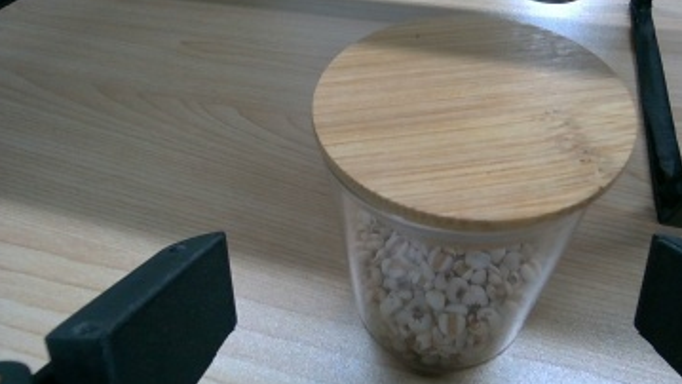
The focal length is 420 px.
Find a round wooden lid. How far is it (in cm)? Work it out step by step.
Pixel: (475, 115)
Edges: (314, 122), (637, 122)
Span in the image = 637 - 314 = 323 px
True span ≈ 7.6 cm
Distance = focal length * true span / span in the image = 420 * 7.6 / 323 = 9.9 cm
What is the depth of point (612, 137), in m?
0.094
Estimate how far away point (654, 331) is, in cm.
8.6
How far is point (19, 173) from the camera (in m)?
0.227
